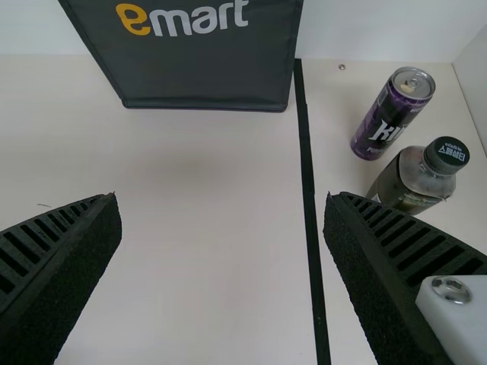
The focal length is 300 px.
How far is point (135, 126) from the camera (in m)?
0.520
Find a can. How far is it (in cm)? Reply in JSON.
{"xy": [392, 114], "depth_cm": 39.3}
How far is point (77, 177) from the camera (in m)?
0.477
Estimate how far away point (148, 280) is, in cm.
41.3
